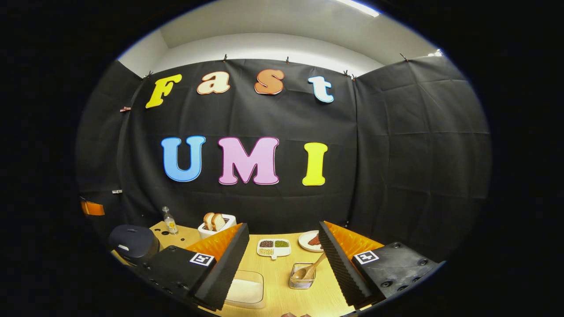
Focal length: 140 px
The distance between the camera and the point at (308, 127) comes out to 0.907 m.
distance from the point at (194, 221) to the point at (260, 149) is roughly 0.688 m
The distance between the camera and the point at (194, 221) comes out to 0.701 m.
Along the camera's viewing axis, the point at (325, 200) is 0.910 m out.
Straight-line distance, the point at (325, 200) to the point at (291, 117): 0.671 m.
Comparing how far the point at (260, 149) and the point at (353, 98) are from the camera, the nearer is the point at (260, 149).
